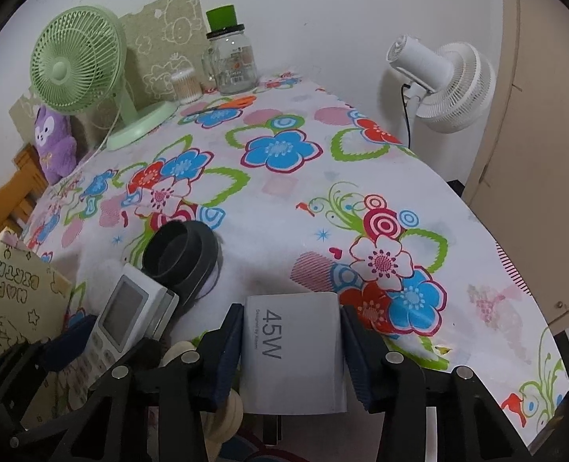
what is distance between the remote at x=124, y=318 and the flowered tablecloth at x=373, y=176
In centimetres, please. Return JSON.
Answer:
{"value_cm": 20.9}
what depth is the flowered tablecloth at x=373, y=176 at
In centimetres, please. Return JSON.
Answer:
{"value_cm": 19.4}
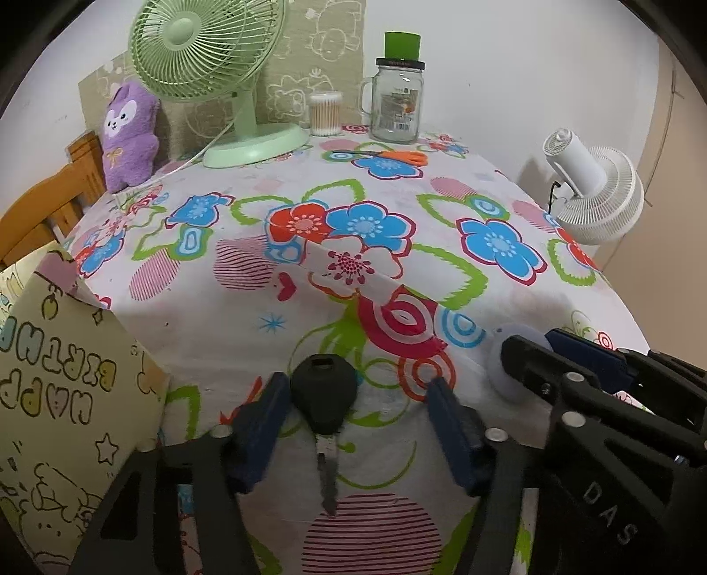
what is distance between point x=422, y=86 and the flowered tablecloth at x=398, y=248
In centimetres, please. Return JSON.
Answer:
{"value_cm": 31.4}
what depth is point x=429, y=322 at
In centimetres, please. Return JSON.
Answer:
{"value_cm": 14.8}
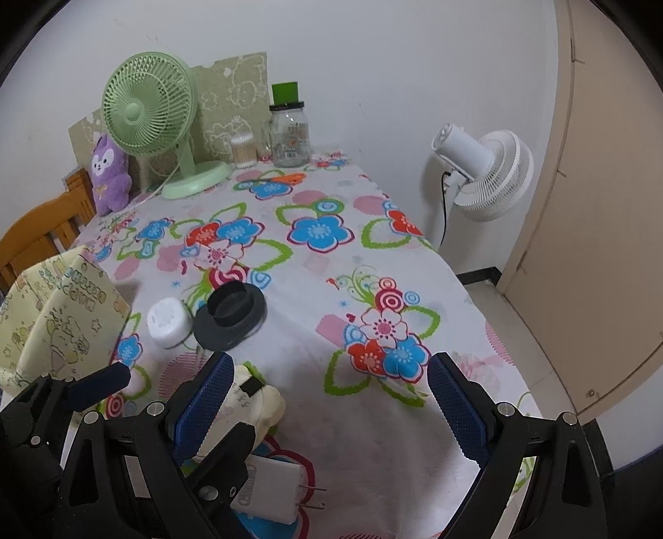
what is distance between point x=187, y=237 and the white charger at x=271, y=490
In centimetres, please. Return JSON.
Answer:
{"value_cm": 33.6}
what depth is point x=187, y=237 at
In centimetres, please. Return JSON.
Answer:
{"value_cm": 32.9}
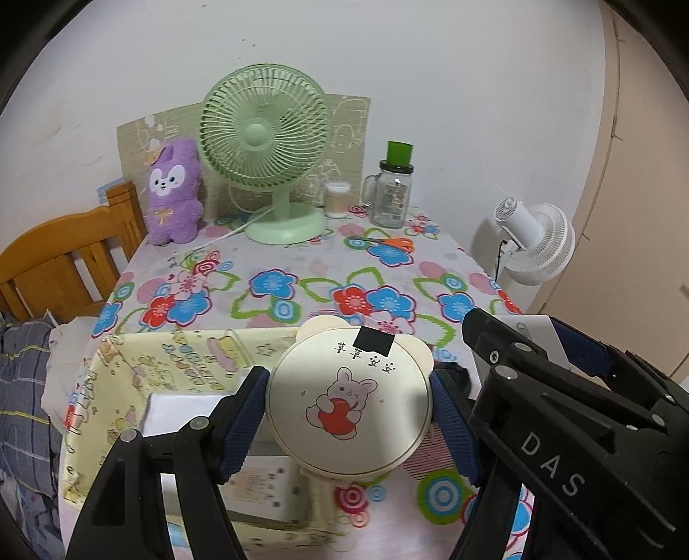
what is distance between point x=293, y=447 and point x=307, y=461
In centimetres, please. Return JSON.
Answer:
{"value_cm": 0.8}
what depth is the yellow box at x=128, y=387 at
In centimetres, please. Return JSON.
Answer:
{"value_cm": 18.0}
